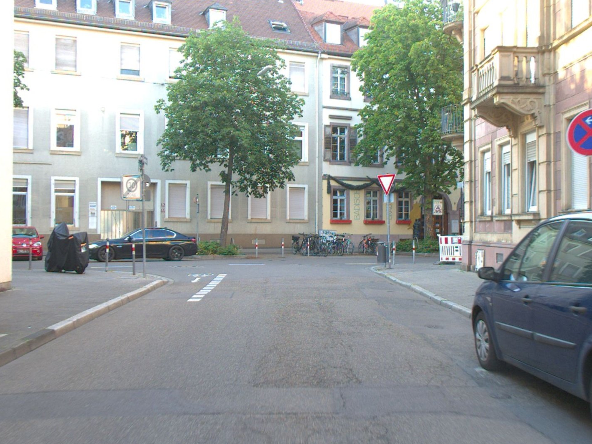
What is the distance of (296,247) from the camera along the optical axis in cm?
3870

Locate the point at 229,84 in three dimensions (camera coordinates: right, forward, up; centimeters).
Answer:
(-331, 3375, 655)

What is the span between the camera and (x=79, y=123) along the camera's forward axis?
37.1 meters

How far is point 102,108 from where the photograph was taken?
37.6 meters

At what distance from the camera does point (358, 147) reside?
40.2m

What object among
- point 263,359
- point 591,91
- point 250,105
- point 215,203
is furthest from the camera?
point 215,203

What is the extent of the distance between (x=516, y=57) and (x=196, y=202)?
20869mm

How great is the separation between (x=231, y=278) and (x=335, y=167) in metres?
24.2

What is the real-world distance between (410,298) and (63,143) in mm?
35211

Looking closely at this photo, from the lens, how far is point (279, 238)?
41.7m

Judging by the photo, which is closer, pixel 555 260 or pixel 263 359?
pixel 555 260

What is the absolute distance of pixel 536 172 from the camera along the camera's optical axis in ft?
54.2

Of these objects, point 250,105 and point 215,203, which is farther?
point 215,203

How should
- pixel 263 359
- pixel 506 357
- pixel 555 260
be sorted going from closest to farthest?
pixel 555 260 → pixel 506 357 → pixel 263 359

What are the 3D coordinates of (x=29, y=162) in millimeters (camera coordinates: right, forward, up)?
(-14181, 36124, 3000)

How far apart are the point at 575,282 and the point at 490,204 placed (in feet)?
51.1

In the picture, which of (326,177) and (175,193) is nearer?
(175,193)

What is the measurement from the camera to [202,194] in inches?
1568

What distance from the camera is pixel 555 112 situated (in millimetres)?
14826

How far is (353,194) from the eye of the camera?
43828 millimetres

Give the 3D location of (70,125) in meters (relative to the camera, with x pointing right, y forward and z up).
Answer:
(-12.37, 37.18, 5.05)

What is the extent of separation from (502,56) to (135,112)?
2716 cm

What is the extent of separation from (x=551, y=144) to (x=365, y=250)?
24396 millimetres
